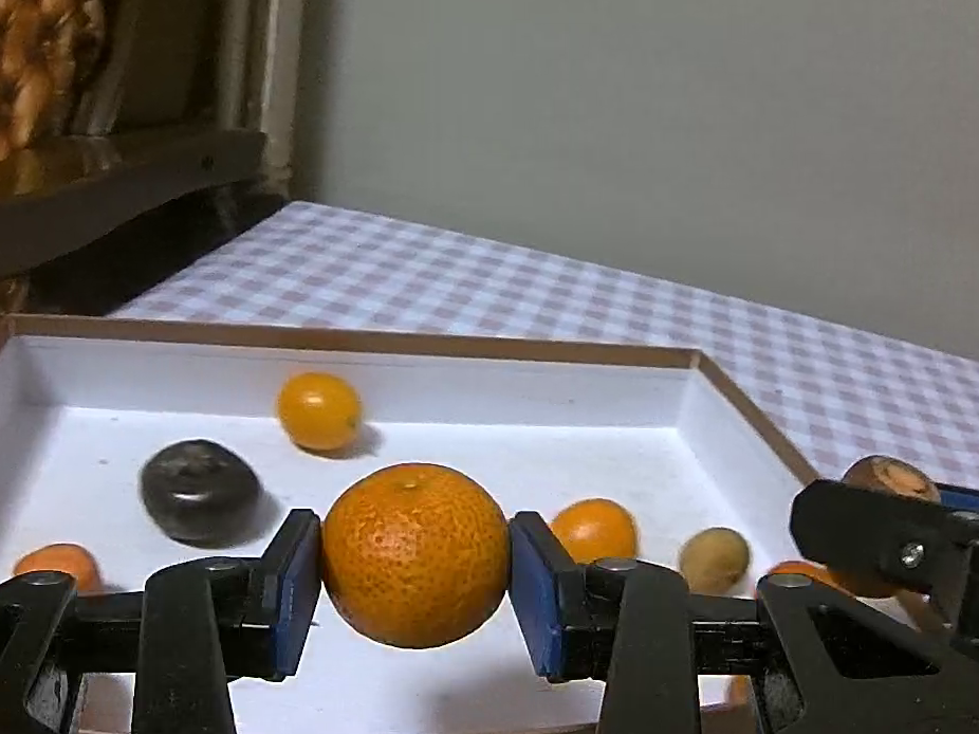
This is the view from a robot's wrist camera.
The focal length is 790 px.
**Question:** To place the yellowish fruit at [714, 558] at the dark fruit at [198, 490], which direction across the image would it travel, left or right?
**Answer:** left

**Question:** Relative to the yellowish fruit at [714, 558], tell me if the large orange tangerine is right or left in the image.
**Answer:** left

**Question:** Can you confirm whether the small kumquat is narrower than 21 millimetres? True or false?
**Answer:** False.

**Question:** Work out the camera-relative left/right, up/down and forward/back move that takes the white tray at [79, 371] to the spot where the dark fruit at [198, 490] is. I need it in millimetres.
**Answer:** 75 to the right; 37 down; 69 back

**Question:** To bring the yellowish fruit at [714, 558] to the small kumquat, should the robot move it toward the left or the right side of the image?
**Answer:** left

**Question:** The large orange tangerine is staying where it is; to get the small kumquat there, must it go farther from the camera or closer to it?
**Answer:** closer

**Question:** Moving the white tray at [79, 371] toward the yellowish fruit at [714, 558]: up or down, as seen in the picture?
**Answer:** down

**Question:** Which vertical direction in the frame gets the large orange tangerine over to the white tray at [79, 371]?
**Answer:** up

